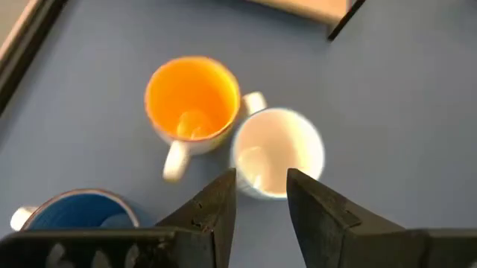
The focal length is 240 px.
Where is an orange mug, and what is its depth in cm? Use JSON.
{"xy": [192, 90], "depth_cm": 26.2}
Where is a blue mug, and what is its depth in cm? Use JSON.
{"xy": [83, 208], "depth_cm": 21.0}
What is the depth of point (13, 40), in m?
0.295
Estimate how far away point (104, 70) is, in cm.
32.0
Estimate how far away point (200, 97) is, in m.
0.276
